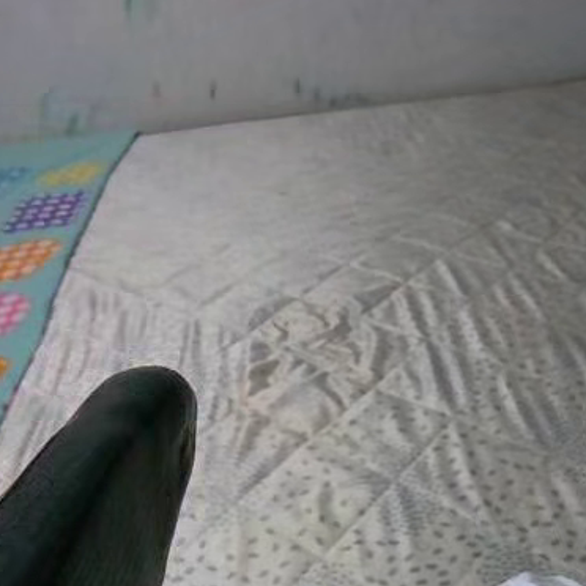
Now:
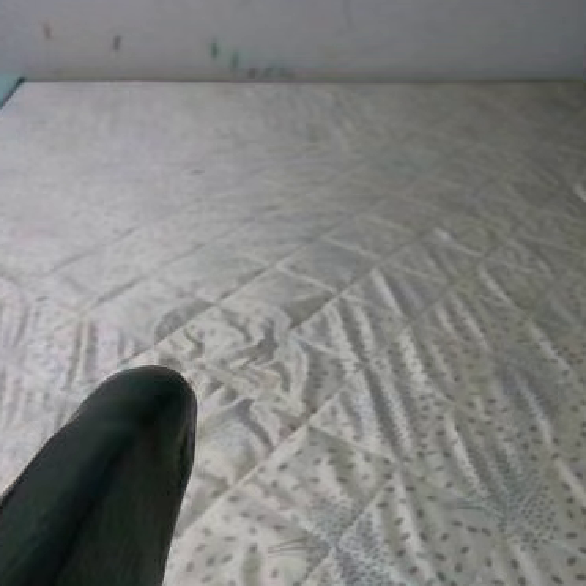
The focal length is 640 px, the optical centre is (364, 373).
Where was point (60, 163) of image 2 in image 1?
[170, 197]
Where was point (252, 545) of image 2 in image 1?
[326, 482]
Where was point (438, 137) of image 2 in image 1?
[504, 139]
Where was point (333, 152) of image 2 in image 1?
[404, 163]
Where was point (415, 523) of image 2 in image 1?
[466, 462]
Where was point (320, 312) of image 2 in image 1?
[388, 298]
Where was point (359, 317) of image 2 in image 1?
[423, 300]
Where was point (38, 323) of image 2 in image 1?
[155, 324]
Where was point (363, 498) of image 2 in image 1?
[420, 444]
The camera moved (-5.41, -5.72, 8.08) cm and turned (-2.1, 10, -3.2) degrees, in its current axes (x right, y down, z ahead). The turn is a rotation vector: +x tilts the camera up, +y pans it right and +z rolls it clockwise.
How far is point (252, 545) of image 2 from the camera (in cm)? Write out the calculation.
Match in image 1: (326, 482)
Lens distortion: small
With the camera's turn undone = (326, 482) rotated by (2.1, -10, 3.2) degrees = (207, 455)
Parallax in y = 455 − 545 = -90 px
Pixels from centre = 455 − 373 = 82 px
Depth = (focal length × move down − pixels from centre × move ahead) ÷ parallax = (640 × (-5.72) − 82 × 8.08) ÷ (-90) = (-3660.8 − 662.56) ÷ (-90) = -4323.36 ÷ (-90) = 48.0 cm
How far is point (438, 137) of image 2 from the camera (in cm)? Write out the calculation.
Match in image 1: (504, 139)
Lens distortion: small
With the camera's turn undone = (504, 139) rotated by (2.1, -10, 3.2) degrees = (405, 123)
Parallax in x = 405 − 438 = -33 px
Pixels from centre = 405 − 364 = 41 px
Depth = (focal length × move right − pixels from centre × move ahead) ÷ parallax = (640 × (-5.41) − 41 × 8.08) ÷ (-33) = (-3462.4 − 331.28) ÷ (-33) = -3793.68 ÷ (-33) = 115.0 cm
